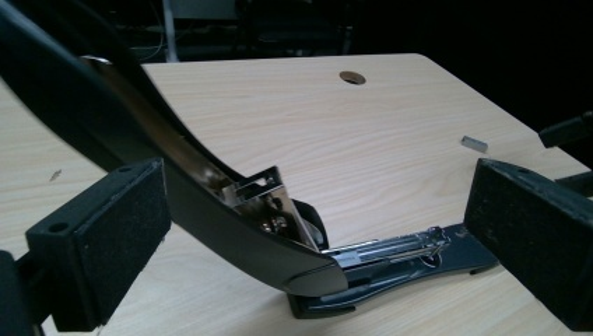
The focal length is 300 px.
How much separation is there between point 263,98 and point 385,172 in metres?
0.208

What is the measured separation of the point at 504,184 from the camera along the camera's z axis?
78mm

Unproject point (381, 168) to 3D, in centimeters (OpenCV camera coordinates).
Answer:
(10.8, 0.1, 38.6)

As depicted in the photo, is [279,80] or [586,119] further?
[279,80]

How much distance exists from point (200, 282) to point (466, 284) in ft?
0.799

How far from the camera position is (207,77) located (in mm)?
470

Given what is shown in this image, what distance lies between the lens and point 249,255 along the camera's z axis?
152mm

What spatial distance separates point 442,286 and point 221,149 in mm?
274

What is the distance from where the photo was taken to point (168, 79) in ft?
1.468

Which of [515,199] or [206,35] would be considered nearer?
[515,199]

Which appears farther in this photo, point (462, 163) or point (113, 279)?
point (462, 163)

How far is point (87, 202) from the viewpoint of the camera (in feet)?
0.204

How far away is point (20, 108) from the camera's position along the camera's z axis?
0.352 m

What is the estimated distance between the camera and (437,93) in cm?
56.9

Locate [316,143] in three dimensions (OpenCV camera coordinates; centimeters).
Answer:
(2.7, -3.2, 40.1)

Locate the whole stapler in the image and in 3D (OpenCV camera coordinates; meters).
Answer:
(280,245), at (-0.008, 0.038, 0.150)

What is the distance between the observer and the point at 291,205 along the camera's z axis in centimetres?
15.0

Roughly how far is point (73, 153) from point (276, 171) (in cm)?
28.8
